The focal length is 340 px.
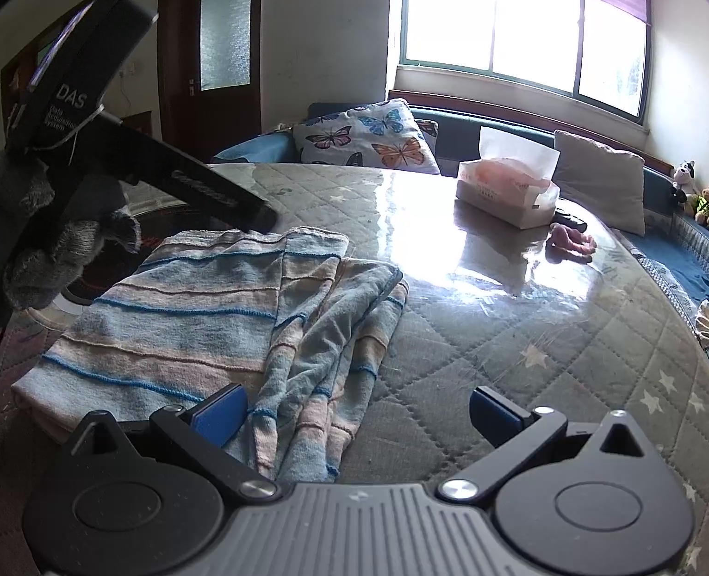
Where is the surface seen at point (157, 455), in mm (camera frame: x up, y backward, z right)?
(-45, -75, -54)

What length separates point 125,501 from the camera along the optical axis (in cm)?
4.2

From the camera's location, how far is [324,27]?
1585 mm

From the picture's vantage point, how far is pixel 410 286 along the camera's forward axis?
0.896 ft

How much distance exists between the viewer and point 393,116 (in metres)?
1.525

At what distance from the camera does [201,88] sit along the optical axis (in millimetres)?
2147

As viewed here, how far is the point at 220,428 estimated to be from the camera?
10.2 centimetres

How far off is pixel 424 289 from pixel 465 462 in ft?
0.491

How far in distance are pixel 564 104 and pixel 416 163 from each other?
1551mm

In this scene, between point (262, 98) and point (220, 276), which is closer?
point (220, 276)

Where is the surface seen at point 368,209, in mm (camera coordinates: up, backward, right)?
(96, -412, 16)

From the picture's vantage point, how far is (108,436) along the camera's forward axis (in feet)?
0.216

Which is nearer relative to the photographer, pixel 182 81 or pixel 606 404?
pixel 606 404

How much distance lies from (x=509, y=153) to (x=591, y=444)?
44.2 centimetres

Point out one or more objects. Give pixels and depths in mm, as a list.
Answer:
- tissue box (511, 189): 385 mm
- butterfly pillow (372, 138): 1479 mm
- quilted table (520, 356): 208 mm

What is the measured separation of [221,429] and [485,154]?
47.3 centimetres

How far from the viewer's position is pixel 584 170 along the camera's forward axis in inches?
56.88

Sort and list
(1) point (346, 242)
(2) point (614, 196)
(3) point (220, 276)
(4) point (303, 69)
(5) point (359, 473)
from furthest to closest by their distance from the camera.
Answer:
(4) point (303, 69) > (2) point (614, 196) > (1) point (346, 242) > (3) point (220, 276) > (5) point (359, 473)
